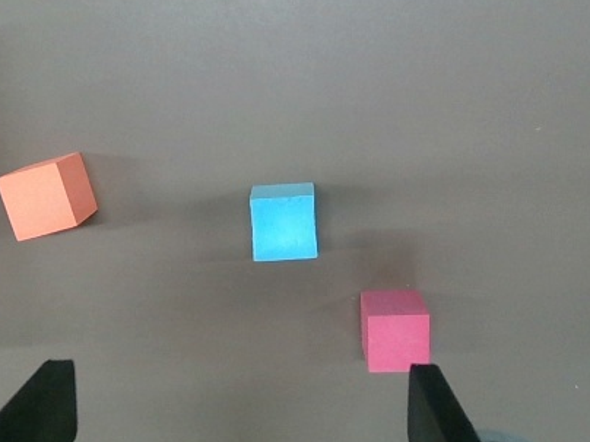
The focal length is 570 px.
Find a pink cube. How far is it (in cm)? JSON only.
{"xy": [395, 315], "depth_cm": 52.5}
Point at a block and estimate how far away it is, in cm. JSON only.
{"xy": [47, 196], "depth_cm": 51.5}
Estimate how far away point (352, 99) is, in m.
0.553
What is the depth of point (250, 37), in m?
0.544
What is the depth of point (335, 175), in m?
0.567
